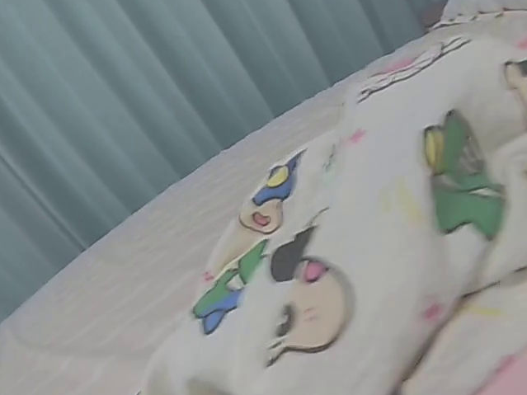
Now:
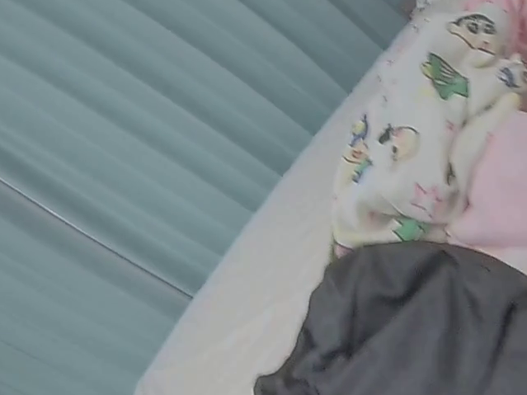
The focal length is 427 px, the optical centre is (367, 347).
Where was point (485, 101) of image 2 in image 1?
[521, 259]
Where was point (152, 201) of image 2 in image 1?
[72, 126]
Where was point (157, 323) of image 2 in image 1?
[39, 263]
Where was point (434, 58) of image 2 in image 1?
[454, 123]
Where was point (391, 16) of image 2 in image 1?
[407, 20]
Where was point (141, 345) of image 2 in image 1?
[16, 280]
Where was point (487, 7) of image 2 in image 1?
out of view
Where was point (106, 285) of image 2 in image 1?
out of view
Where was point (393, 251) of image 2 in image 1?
out of view
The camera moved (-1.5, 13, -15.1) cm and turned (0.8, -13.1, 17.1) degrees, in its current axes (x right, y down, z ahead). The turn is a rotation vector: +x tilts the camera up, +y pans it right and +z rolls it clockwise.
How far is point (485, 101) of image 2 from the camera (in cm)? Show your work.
In image 1: (521, 259)
Lens distortion: too large to triangulate
Depth by eye ≈ 27.1 cm
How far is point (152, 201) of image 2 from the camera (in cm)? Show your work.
In image 1: (72, 126)
Lens distortion: too large to triangulate
Depth by eye ≈ 143.2 cm
